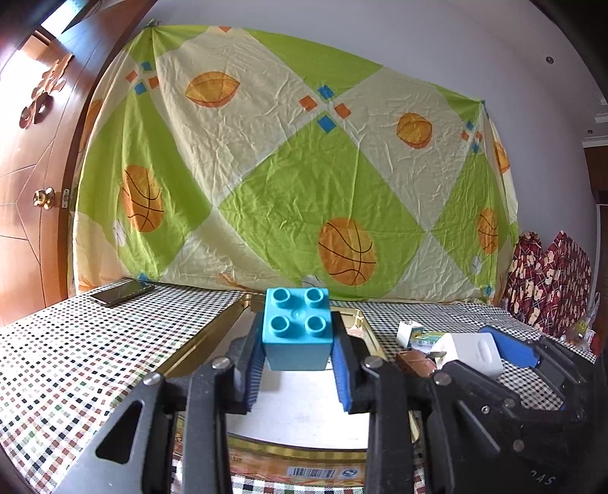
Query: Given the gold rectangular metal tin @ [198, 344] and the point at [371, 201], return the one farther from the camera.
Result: point at [371, 201]
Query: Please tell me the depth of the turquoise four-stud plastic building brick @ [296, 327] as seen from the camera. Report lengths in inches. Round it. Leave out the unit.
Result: 4
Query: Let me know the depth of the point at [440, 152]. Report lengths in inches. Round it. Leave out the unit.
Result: 22
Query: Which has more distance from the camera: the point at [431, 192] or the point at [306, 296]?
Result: point at [431, 192]
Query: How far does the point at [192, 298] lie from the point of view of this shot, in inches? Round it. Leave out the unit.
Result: 18
